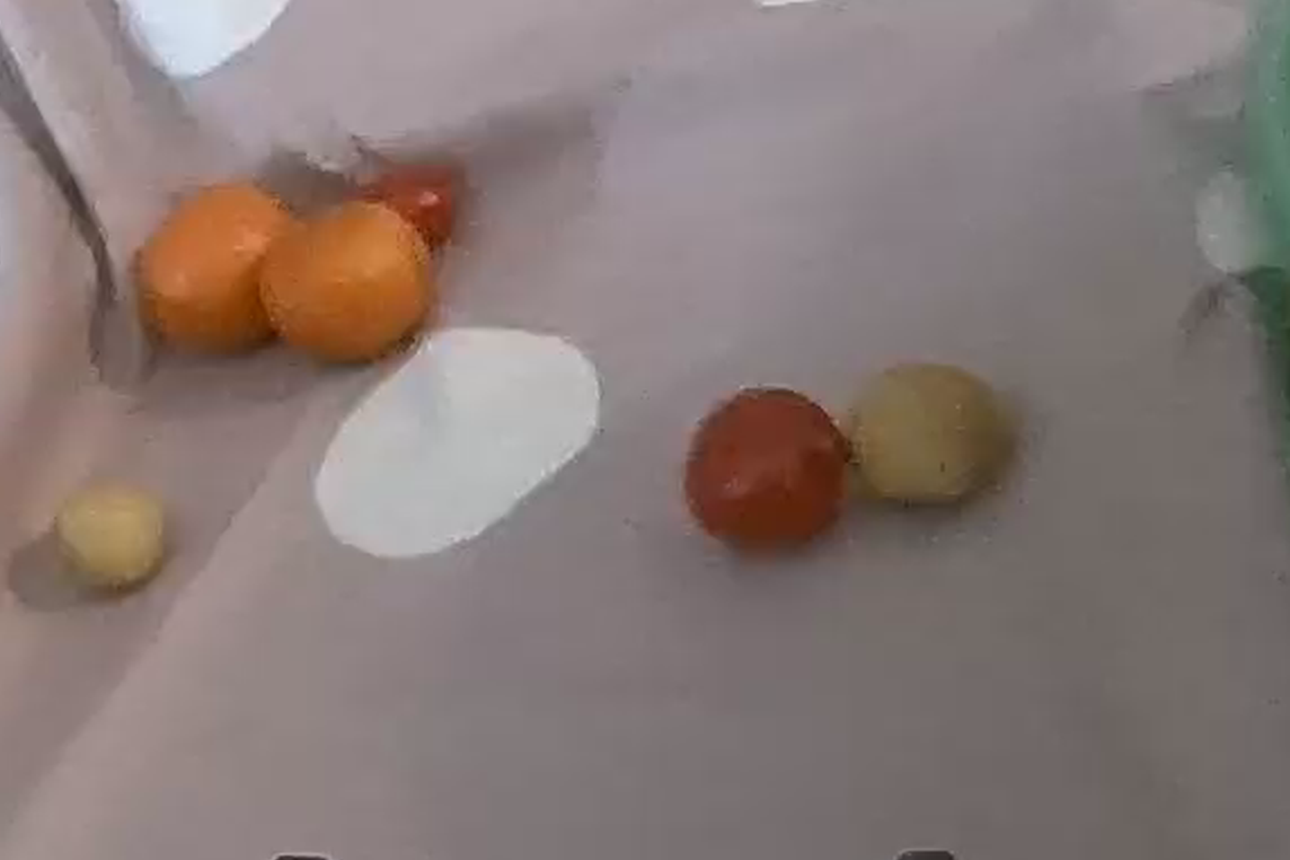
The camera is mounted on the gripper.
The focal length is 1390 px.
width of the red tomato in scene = 1.1 inches
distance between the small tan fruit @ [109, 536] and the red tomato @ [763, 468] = 5.9 inches
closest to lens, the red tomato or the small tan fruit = the red tomato
